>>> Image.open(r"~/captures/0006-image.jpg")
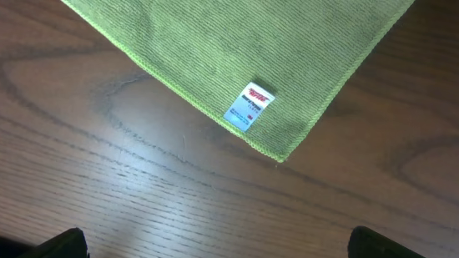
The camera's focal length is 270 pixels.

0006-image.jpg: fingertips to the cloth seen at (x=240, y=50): 0.7 inches right; 2.1 inches up; 5.5 inches forward.
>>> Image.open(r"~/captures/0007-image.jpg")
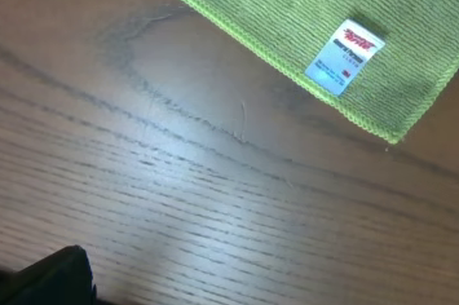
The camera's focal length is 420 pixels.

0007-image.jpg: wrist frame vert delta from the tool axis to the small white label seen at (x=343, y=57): 0.6 inches up.
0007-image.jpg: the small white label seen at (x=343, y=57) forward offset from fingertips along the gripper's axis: 5.1 inches.
